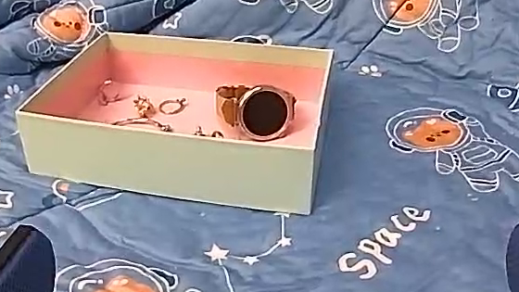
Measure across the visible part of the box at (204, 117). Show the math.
Actual span: about 21.6 cm
Opposite edges: (33, 95), (321, 133)
Span in the image = sqrt((321 - 33)^2 + (133 - 95)^2) = 290 px
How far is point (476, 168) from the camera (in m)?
0.376
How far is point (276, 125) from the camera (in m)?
0.419
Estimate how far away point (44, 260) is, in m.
0.105
